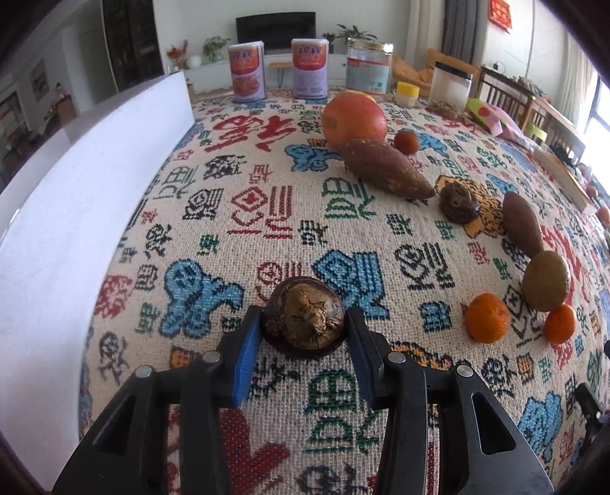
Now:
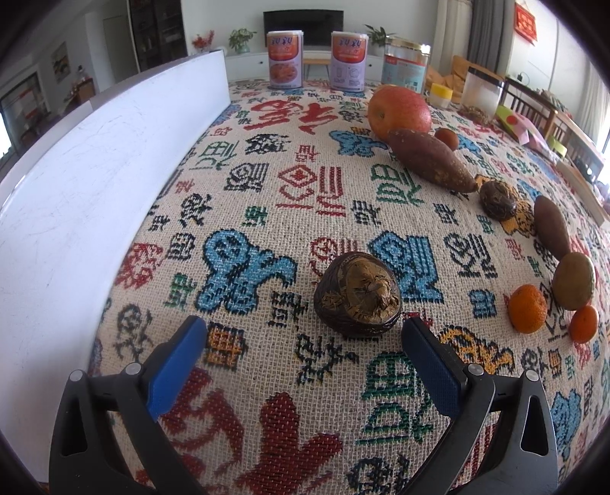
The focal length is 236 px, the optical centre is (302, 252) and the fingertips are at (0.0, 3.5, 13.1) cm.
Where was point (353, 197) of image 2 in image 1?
[301, 217]
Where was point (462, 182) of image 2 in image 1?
[417, 189]
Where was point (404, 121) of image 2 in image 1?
[356, 130]
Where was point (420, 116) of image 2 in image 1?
[373, 124]
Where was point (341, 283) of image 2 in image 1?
[281, 310]
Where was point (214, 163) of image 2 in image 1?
[175, 191]
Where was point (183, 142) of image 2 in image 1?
[147, 171]
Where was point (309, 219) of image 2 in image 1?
[257, 244]
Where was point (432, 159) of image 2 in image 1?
[383, 168]
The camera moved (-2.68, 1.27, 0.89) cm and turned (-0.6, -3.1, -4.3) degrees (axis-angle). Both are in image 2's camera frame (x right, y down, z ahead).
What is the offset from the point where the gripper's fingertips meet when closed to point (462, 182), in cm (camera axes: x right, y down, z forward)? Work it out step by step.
In image 1: (417, 189)
Lens distortion: too large to triangulate
Depth by eye ≈ 15.8 cm
Right of the camera ≈ 13.5 cm
Down from the camera ≈ -5.8 cm
Offset = (right, down, depth) − fingertips = (13.5, -5.8, 15.8) − (0.0, 3.5, 13.1) = (13.5, -9.3, 2.7) cm
If I closed now, would that point be between the fingertips? no
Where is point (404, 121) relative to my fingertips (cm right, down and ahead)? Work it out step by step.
In image 1: (356, 130)
Lens distortion: too large to triangulate
Depth by eye ≈ 18.1 cm
Right of the camera ≈ 9.6 cm
Down from the camera ≈ -12.2 cm
Offset = (right, down, depth) − fingertips = (9.6, -12.2, 18.1) − (0.0, 3.5, 13.1) = (9.6, -15.7, 5.0) cm
If I closed now, would that point be between the fingertips? no
